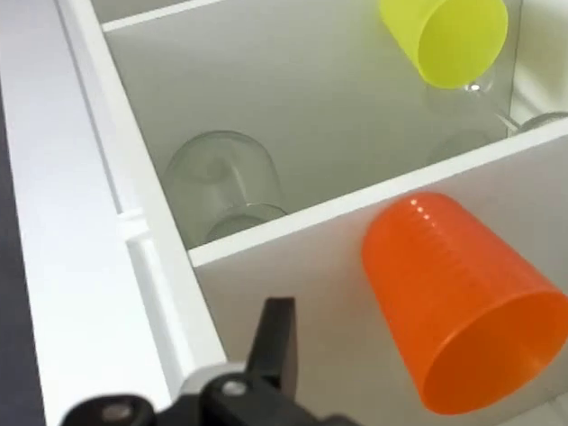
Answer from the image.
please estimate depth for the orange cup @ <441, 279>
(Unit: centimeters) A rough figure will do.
Depth: 28 cm.

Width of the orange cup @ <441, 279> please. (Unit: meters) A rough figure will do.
0.07 m, roughly.

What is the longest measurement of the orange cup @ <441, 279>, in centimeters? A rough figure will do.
Around 10 cm long.

